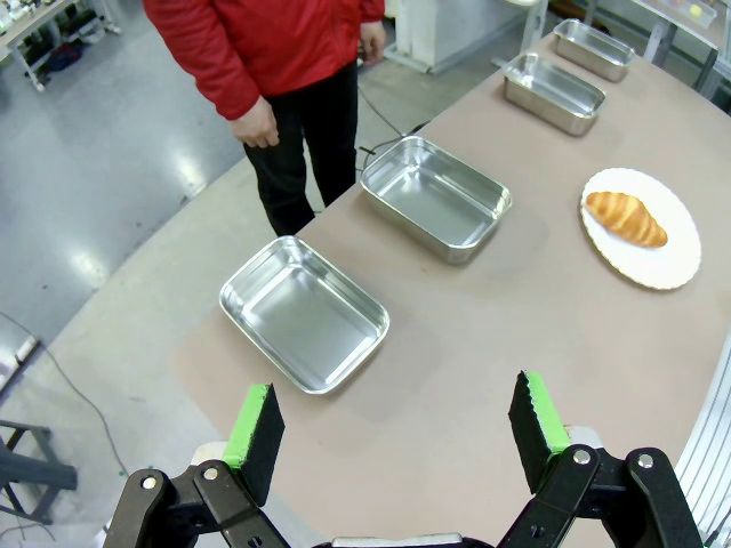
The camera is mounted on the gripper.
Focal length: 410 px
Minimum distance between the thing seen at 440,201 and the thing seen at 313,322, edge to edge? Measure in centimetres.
10
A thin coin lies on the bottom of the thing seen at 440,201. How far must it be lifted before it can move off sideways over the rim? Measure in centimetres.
5
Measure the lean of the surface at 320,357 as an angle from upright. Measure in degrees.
89
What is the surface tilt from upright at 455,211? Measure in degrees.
89
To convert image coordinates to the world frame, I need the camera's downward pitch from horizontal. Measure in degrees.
61
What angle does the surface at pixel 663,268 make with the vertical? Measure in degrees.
81
